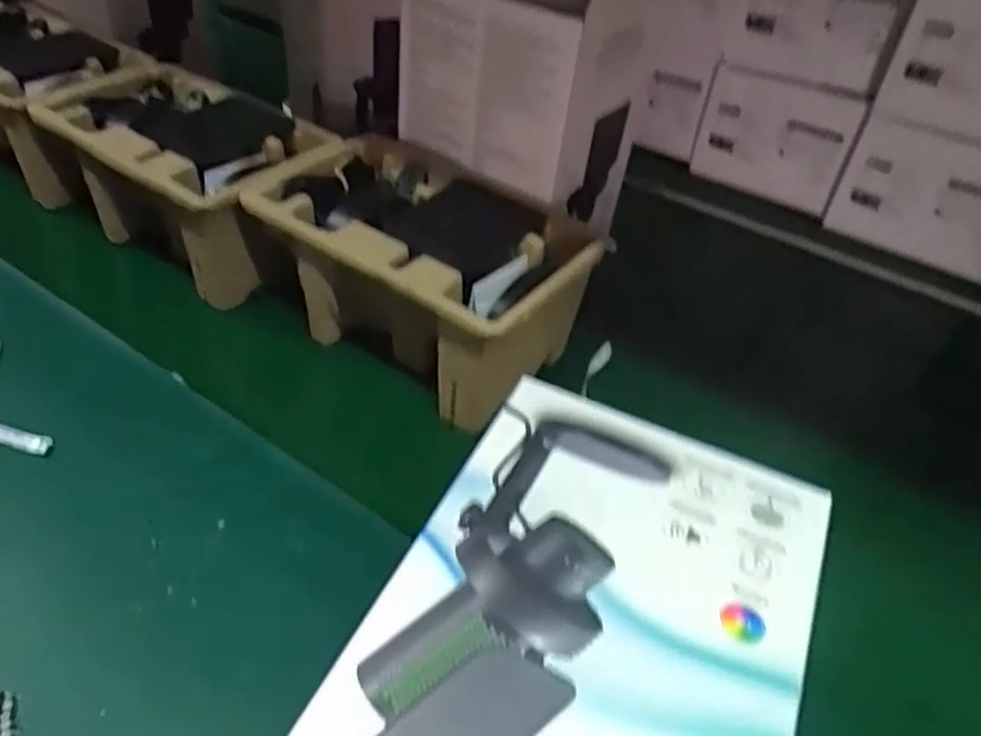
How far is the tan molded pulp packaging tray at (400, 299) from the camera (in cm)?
54.9
